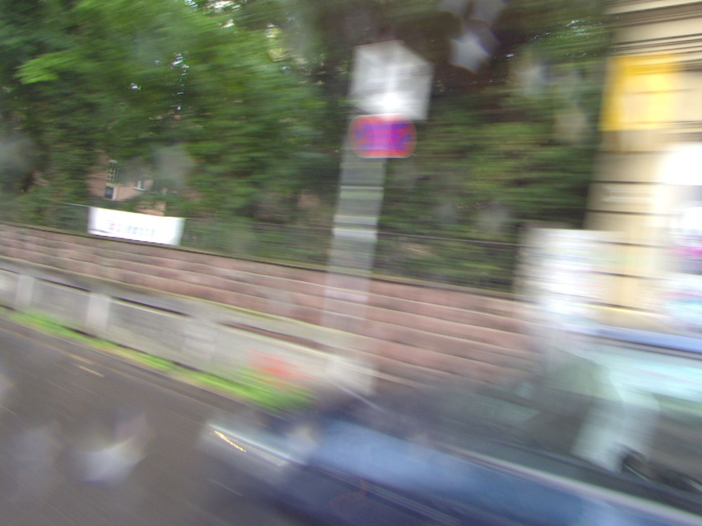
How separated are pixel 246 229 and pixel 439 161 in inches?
156

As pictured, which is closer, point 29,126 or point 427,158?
point 427,158

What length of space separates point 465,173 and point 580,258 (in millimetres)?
2014

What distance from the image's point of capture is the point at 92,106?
12698mm

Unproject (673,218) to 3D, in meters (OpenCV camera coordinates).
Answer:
(3.41, -0.46, 4.92)

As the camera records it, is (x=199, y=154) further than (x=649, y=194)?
Yes

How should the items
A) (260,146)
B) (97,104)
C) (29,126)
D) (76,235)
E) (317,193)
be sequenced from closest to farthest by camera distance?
1. (317,193)
2. (260,146)
3. (76,235)
4. (97,104)
5. (29,126)

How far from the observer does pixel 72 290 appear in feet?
24.9

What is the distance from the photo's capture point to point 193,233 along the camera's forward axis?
32.8ft

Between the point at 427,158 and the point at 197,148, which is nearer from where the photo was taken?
the point at 427,158

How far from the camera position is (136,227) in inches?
438

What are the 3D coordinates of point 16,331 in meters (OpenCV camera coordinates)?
(-4.74, 0.95, 7.62)

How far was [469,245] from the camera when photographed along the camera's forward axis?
22.7 ft

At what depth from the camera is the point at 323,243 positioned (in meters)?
7.98

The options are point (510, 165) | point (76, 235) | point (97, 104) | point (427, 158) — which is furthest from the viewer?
point (97, 104)

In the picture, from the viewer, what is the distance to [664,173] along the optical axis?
4.83 metres

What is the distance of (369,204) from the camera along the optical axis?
26.1 feet

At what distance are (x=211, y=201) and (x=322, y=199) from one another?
10.2ft

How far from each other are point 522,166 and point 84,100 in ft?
35.0

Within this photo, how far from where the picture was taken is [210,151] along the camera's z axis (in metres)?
9.96

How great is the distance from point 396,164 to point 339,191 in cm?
117

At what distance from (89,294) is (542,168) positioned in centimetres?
636

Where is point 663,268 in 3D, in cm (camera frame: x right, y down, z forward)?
(331, 5, 493)
